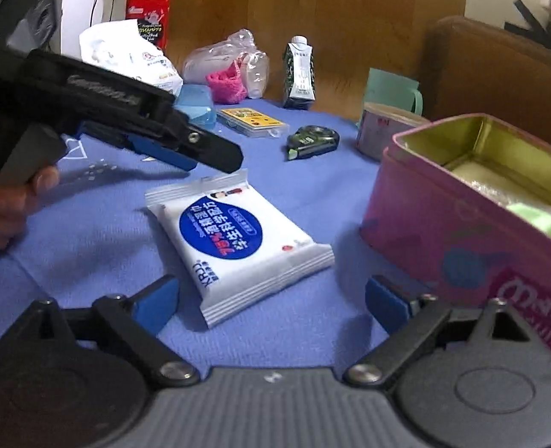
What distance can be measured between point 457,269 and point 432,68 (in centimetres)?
41.6

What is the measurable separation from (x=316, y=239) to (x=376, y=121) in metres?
0.187

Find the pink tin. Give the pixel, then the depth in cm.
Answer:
(494,242), 13.1 cm

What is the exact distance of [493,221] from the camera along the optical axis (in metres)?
0.128

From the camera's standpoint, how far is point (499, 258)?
0.130 m

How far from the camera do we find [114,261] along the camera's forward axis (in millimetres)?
157

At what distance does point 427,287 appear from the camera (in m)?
0.172

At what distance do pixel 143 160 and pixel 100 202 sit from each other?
6.9 centimetres

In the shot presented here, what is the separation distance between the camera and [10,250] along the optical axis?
0.479ft

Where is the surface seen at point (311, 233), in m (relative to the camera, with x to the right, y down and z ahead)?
(0.022, 0.006, 0.197)

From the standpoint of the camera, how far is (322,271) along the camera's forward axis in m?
0.171

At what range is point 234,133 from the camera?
0.336 metres

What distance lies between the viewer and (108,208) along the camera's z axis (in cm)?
19.3

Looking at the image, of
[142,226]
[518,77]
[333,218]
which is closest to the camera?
[142,226]

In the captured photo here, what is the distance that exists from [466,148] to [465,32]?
21.2 centimetres

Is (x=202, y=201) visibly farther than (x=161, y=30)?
No

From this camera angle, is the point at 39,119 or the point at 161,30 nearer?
the point at 39,119

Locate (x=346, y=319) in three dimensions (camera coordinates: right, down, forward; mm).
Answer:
(34, 46, 146)
